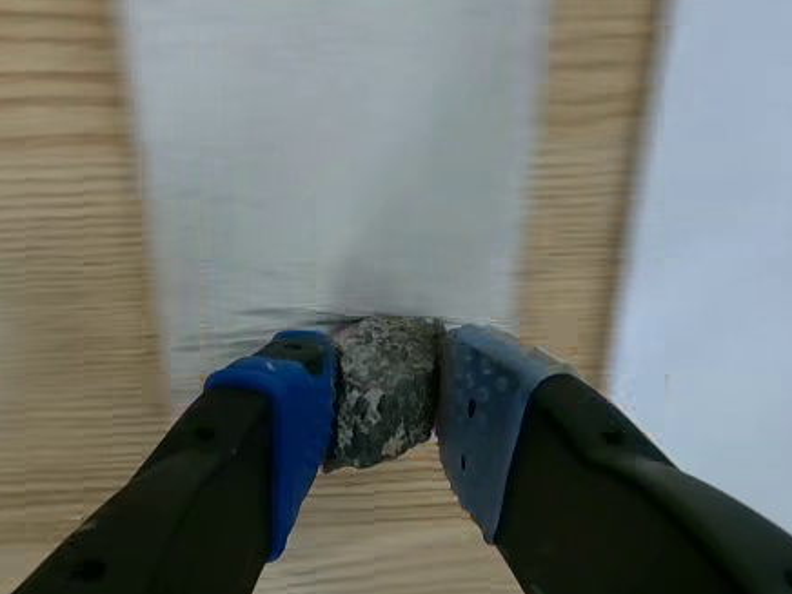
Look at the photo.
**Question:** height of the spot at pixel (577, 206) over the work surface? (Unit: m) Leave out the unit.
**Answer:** 0.000

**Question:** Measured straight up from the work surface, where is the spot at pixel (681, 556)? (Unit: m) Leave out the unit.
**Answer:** 0.062

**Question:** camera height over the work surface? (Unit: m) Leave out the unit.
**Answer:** 0.121

